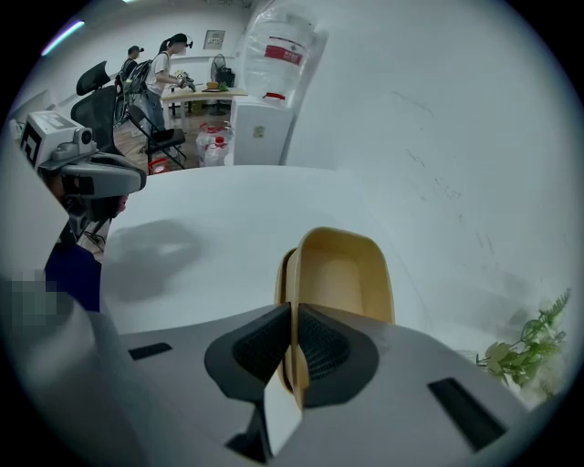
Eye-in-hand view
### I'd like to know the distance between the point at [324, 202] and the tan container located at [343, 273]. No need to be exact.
9 inches

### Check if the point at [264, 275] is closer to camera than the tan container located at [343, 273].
No

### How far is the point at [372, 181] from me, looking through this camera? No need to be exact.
14 inches

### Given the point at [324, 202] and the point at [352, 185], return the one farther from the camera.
The point at [352, 185]

